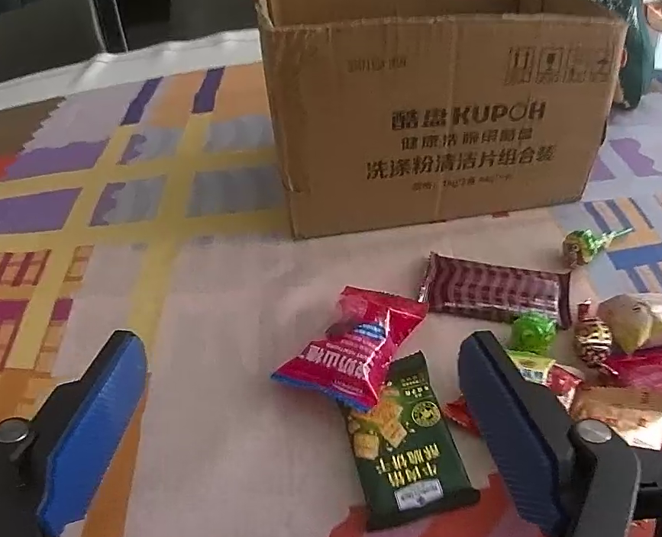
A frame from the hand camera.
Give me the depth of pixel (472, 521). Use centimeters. 18.7 centimeters
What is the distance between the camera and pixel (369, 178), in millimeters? 285 millimeters
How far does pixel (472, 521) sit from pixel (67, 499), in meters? 0.181 meters
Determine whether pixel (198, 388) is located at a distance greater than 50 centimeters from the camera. nope
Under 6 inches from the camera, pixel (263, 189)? nope
